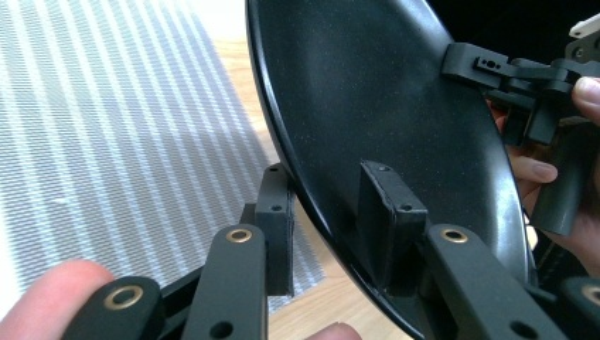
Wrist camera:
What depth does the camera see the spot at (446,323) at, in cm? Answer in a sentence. The depth is 6.6 centimetres.
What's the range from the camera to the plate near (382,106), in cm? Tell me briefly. Close to 18.3 centimetres.
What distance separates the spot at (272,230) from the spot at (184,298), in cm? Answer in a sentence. The distance is about 2.4 centimetres.
